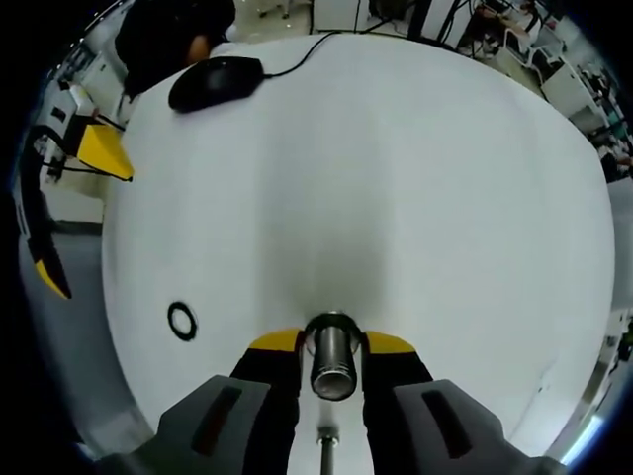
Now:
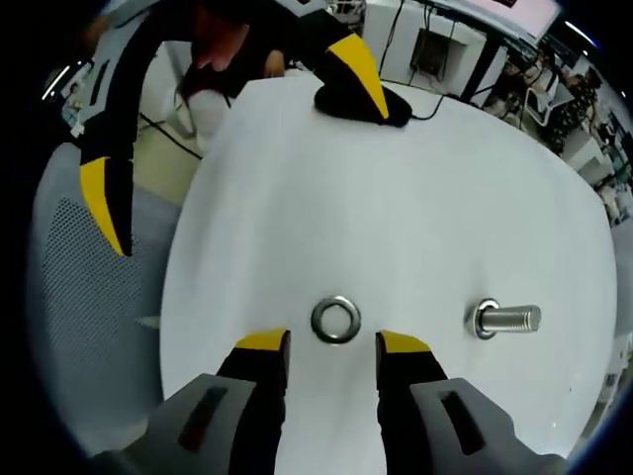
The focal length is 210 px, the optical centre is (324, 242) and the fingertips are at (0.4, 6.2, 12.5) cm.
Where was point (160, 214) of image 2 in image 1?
[85, 248]
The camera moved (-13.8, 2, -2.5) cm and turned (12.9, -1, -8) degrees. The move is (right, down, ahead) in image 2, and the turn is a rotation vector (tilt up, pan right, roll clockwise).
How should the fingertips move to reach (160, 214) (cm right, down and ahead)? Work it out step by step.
Match in image 1: (85, 248)
Lens distortion: too large to triangulate
Depth ≈ 16.1 cm
Right of the camera ≈ -16.2 cm
Down from the camera ≈ -2.8 cm
Offset = (right, down, depth) − fingertips = (-16.2, -2.8, 16.1) − (0.4, 6.2, 12.5) = (-16.6, -9.0, 3.6) cm
Between the fingers? no
